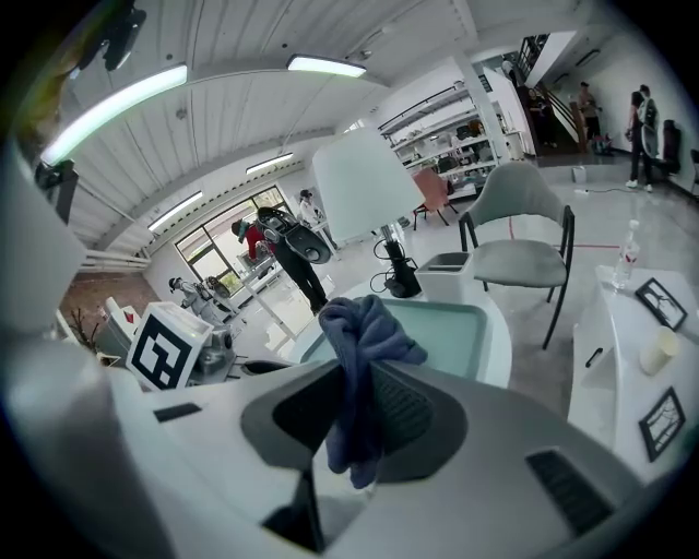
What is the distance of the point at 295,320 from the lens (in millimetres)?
2044

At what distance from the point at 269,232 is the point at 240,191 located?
143.75 inches

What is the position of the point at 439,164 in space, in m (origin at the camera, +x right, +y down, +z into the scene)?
(1.496, -1.978, 2.382)

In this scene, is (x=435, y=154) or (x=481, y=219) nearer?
(x=481, y=219)

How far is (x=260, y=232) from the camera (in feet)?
4.653

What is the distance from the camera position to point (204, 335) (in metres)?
0.122

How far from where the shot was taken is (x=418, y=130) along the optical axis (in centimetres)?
226.9

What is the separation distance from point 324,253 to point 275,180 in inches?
159.36

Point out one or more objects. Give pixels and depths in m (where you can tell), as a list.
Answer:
- blue-purple cloth [367, 329]: 0.114 m
- grey chair [514, 229]

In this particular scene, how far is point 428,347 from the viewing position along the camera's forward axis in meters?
0.251

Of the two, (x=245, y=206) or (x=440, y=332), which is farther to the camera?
(x=245, y=206)

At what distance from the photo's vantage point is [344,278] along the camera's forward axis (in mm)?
2343

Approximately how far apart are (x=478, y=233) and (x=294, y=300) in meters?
2.742

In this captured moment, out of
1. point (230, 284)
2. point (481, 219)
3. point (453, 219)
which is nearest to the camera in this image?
point (481, 219)

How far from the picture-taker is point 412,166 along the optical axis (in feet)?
8.958

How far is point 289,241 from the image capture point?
4.645ft

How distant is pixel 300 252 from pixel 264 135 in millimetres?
2872

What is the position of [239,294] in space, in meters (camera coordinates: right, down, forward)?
(-2.809, 0.430, 3.563)
